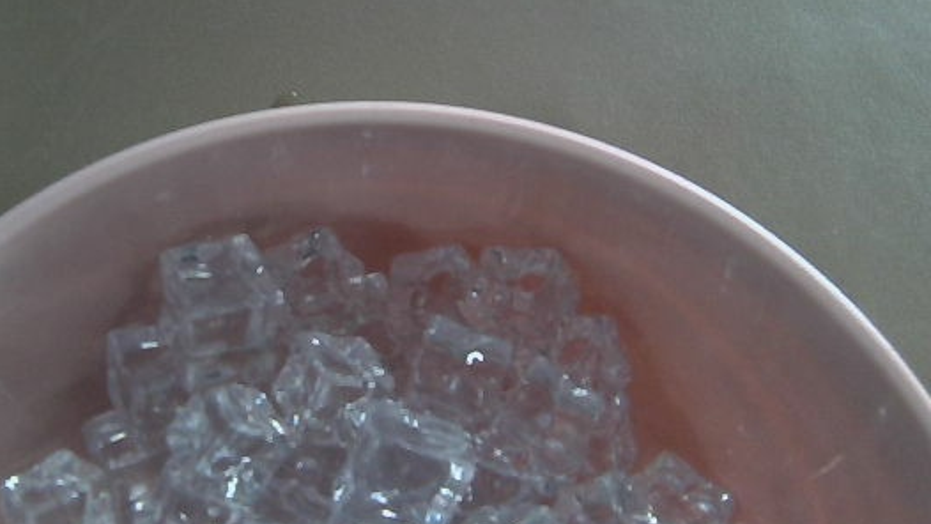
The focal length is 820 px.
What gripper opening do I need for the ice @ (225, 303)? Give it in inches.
1.0

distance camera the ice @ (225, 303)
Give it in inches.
7.1

